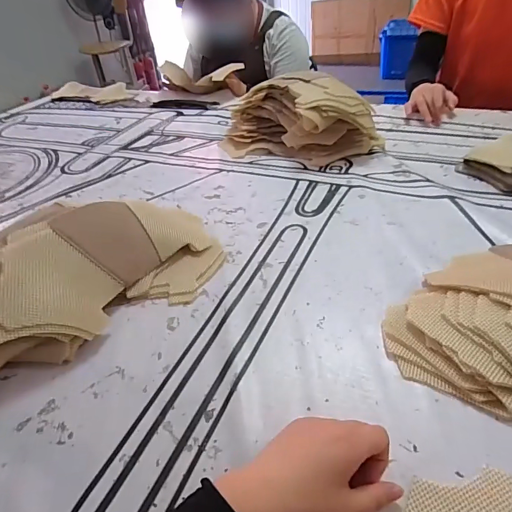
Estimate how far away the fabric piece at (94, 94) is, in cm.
135.2
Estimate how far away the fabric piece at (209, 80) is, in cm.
122.4
